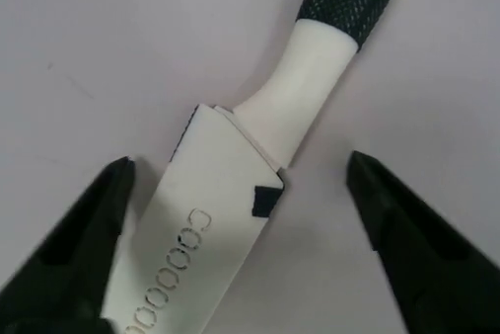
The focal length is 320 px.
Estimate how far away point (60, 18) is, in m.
0.124
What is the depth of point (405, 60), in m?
0.120
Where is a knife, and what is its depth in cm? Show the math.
Position in the image: (218, 192)
Opposite edges: (184, 131), (283, 186)
Apparent size = sqrt((283 - 184)^2 + (186 - 131)^2) = 113 px
Actual size ≈ 4.1 cm
Depth = focal length * actual size / apparent size = 320 * 4.1 / 113 = 11.6 cm
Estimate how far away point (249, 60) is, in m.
0.124
